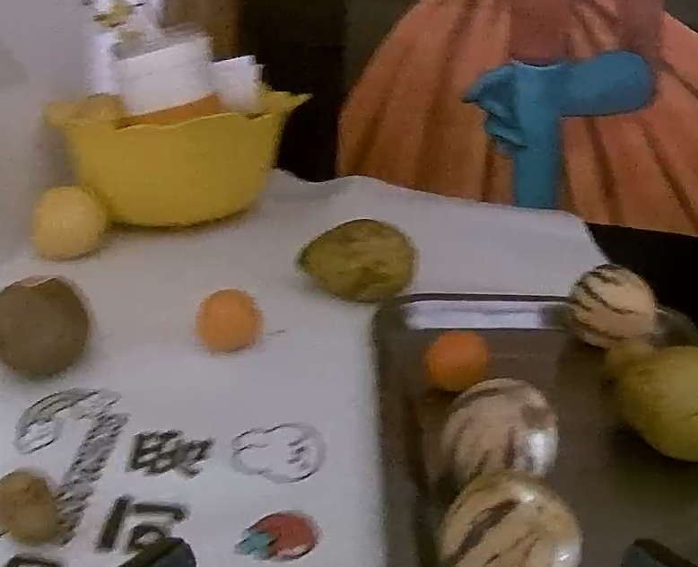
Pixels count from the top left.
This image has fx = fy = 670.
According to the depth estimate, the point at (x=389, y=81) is 84.4 cm from the camera.
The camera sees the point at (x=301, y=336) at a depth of 38.9 cm.
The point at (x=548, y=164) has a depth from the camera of 87.0 cm.
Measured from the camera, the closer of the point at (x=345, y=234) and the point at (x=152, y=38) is the point at (x=345, y=234).
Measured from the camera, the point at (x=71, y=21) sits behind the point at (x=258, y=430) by 23.5 cm.
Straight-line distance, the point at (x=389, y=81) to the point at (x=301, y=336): 54.9 cm.
